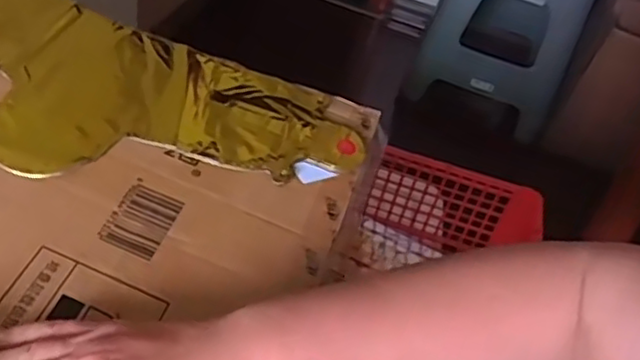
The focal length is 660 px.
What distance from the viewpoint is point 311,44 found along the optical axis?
7.441 ft

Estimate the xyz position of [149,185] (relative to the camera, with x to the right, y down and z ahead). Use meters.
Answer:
(-0.123, 0.004, 0.463)

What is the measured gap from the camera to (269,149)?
1.690ft

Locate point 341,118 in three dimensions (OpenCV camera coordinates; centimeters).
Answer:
(1.6, -5.3, 56.2)

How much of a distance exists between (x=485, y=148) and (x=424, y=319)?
176.9cm

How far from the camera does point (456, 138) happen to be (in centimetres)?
205.9

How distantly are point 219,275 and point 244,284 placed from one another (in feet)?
0.056

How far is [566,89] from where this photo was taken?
6.607 feet

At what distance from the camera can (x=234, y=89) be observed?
21.39 inches

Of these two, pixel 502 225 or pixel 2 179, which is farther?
pixel 502 225

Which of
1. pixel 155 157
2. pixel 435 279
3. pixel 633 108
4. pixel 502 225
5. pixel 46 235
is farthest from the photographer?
pixel 633 108

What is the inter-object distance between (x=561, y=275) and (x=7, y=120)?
1.239 ft

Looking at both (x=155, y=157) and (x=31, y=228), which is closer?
(x=31, y=228)

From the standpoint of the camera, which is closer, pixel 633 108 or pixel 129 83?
pixel 129 83

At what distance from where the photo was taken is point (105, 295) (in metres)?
0.397

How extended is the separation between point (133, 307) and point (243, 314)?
3.25 inches

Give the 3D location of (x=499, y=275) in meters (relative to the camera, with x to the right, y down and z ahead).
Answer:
(0.092, 0.049, 0.373)

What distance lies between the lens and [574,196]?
212.3 cm

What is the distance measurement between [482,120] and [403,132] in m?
0.246

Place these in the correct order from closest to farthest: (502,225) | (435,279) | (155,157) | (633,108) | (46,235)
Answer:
(435,279), (46,235), (155,157), (502,225), (633,108)

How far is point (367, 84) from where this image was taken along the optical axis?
231.8 centimetres

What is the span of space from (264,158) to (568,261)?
0.222 m

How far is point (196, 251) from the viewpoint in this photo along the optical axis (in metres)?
0.438
